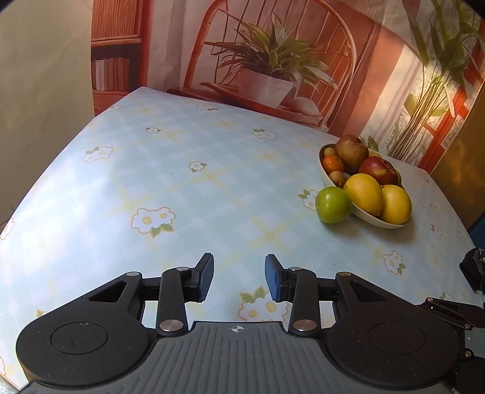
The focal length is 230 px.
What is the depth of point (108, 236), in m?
0.195
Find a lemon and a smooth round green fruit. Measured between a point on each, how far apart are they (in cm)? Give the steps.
Lemon: pixel (362, 189), depth: about 26.2 cm
Smooth round green fruit: pixel (332, 201), depth: about 24.5 cm
Difference in the image plane: about 5.6 cm
Depth difference = 26.2 - 24.5 = 1.7 cm
Total distance = sqrt(difference in the image plane^2 + depth difference^2) = sqrt(5.6^2 + 1.7^2) = 5.9 cm
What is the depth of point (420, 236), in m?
0.300
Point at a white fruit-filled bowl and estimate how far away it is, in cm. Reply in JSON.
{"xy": [359, 212], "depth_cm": 26.7}
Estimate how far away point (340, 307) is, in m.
0.075
